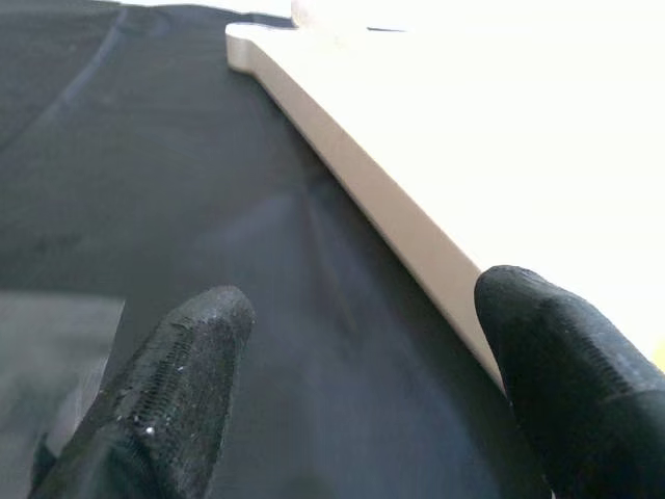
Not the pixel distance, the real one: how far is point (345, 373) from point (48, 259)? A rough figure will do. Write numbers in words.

Fourteen centimetres

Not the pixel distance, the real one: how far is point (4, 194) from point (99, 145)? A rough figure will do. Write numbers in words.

Seven centimetres

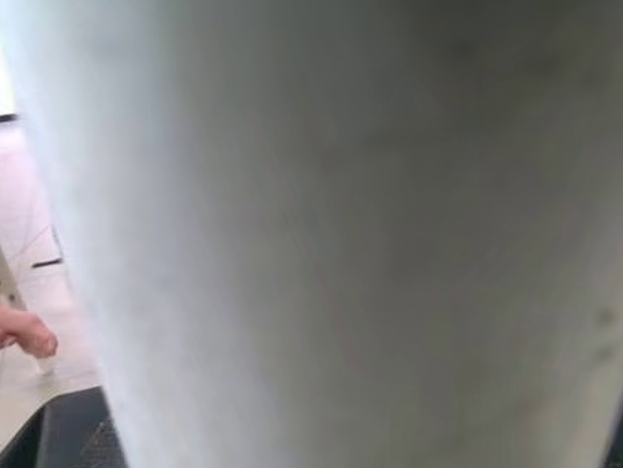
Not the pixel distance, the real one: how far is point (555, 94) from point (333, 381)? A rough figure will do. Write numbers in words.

Three centimetres

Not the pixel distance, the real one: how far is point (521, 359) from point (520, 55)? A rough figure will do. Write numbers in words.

Three centimetres

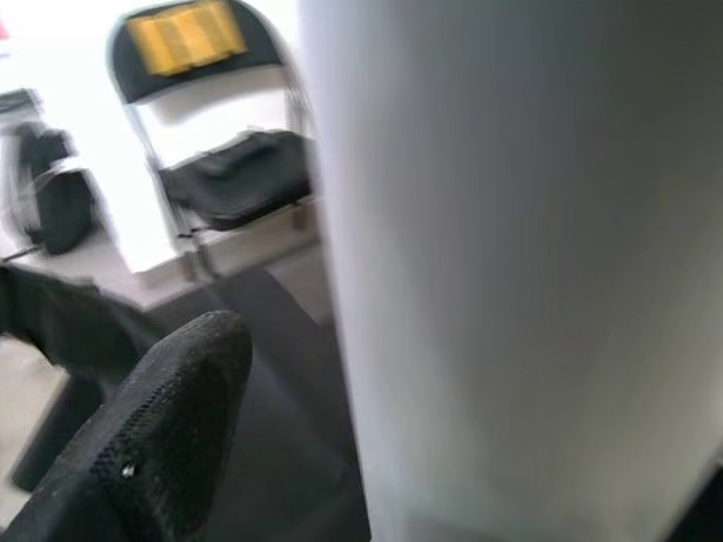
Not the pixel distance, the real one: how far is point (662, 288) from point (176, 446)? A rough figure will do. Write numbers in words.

Seven centimetres

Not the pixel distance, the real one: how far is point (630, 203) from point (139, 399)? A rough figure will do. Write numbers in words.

Seven centimetres

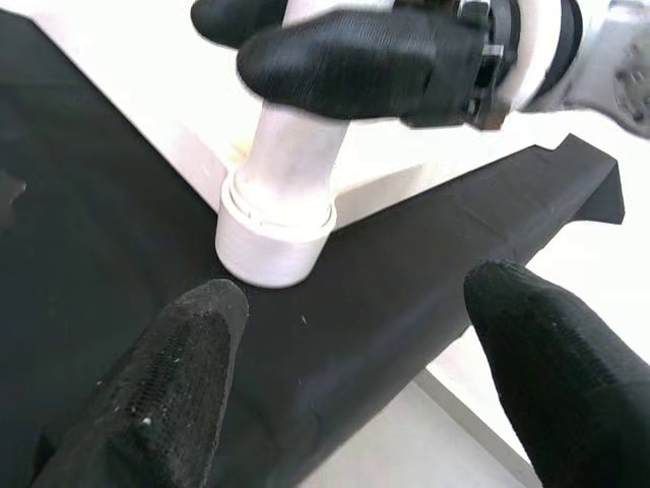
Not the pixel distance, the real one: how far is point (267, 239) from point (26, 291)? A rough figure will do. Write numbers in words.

Ten centimetres

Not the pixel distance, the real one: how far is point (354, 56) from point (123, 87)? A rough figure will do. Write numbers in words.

Twenty-two centimetres

